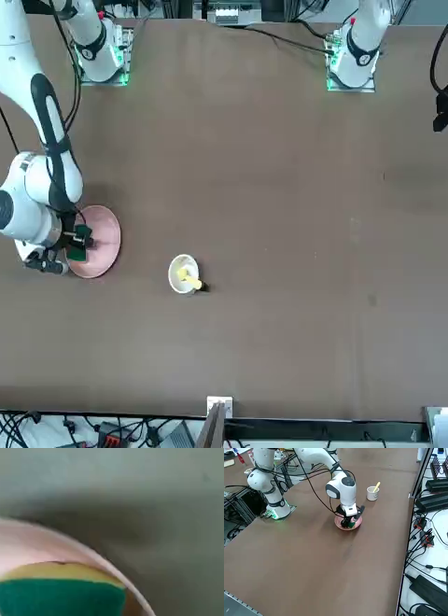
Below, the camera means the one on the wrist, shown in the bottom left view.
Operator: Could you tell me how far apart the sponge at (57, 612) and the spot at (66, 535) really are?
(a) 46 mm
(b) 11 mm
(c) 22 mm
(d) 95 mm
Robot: (a) 46 mm
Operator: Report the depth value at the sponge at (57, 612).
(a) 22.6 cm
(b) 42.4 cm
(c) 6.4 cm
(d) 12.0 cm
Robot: (d) 12.0 cm
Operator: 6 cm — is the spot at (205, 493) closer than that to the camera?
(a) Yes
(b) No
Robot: (b) No
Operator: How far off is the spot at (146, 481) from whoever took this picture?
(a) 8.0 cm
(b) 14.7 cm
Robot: (b) 14.7 cm
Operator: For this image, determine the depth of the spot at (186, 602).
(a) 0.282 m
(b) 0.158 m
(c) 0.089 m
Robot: (b) 0.158 m
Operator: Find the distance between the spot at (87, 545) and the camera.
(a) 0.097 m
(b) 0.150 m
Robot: (b) 0.150 m
